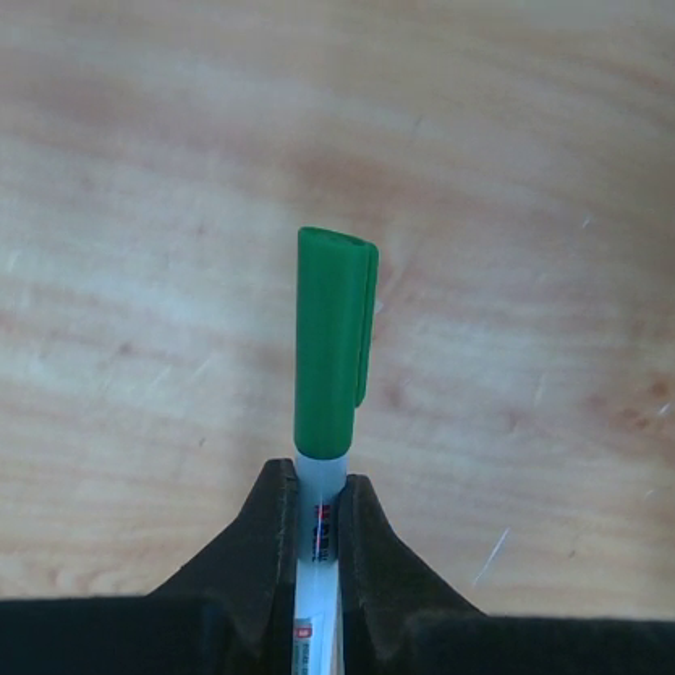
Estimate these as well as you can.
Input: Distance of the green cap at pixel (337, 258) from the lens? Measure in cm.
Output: 11
